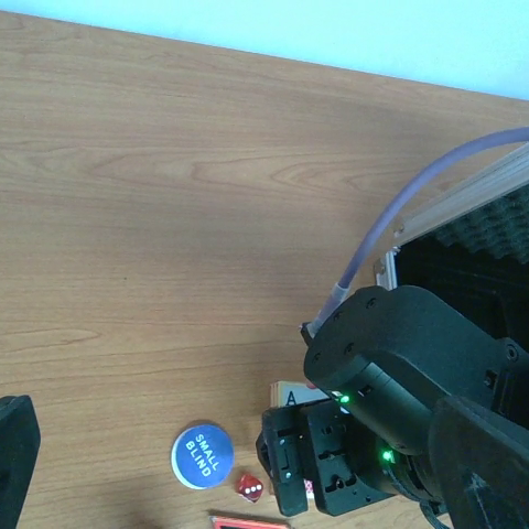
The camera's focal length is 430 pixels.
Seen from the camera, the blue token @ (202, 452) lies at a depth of 344 mm.
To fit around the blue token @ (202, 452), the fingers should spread 50 mm.
